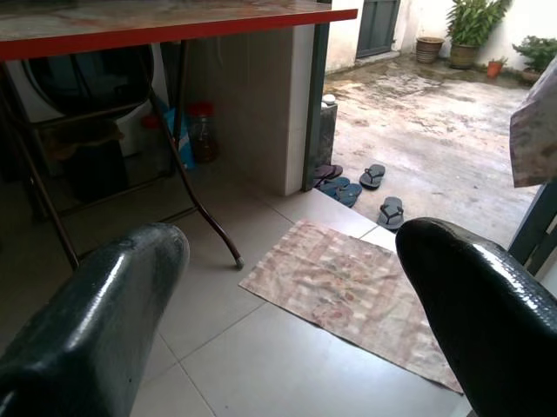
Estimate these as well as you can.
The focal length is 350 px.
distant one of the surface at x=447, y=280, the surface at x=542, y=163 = the surface at x=542, y=163
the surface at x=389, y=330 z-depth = 95 cm
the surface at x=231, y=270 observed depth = 111 cm
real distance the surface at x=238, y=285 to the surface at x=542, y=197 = 86 cm
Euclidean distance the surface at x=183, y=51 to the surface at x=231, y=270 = 67 cm
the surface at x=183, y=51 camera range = 100 cm
